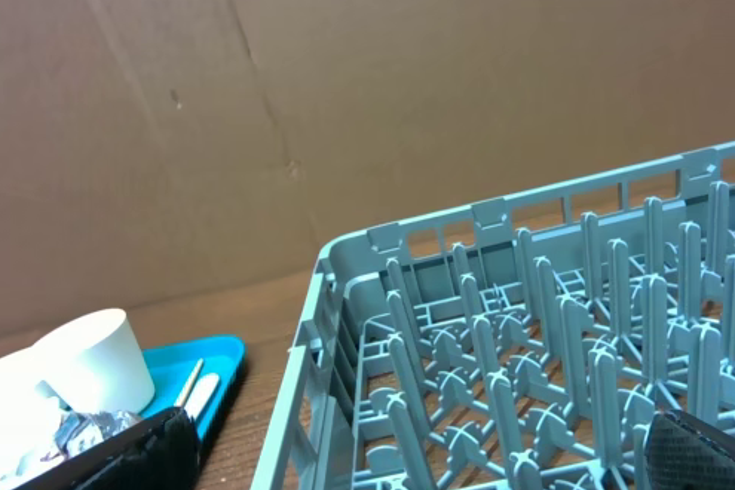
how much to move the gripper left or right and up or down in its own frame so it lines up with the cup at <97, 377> left by 276 millimetres, down by 188 millimetres
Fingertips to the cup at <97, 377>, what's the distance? 417 millimetres
